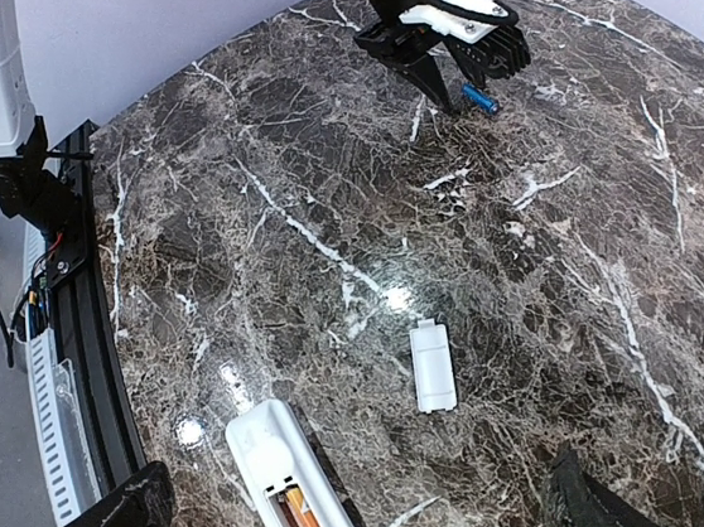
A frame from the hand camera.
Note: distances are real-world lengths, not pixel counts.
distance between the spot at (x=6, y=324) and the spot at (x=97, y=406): 216 millimetres.
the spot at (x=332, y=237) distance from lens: 336 millimetres.
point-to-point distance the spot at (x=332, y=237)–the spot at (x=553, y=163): 189 millimetres.
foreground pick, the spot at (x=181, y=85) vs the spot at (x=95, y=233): The spot at (x=95, y=233).
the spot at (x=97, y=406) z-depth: 317 millimetres.
